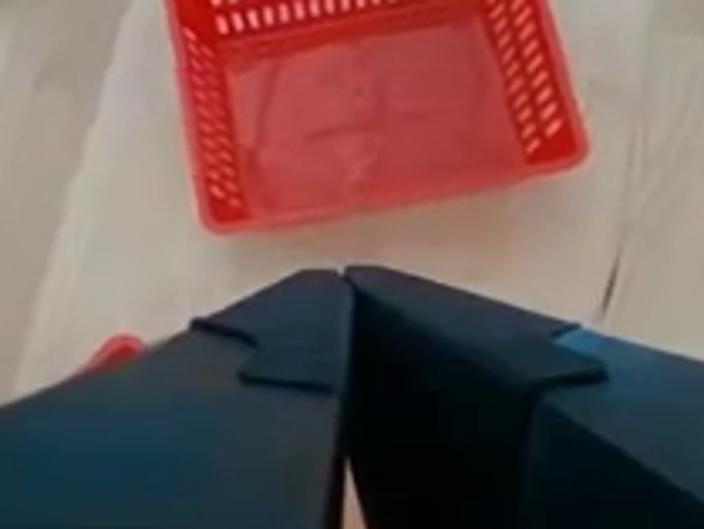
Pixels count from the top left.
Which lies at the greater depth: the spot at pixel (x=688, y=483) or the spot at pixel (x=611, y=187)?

The spot at pixel (x=611, y=187) is further.

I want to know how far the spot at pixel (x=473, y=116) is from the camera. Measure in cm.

Approximately 50.2 centimetres.

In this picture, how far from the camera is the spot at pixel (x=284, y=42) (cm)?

Looks like 50.2 centimetres.

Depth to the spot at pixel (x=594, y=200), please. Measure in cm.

Roughly 50.5 centimetres.

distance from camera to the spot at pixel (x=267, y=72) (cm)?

Roughly 50.1 centimetres.

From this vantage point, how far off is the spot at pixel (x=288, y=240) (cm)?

Looks like 49.4 centimetres.

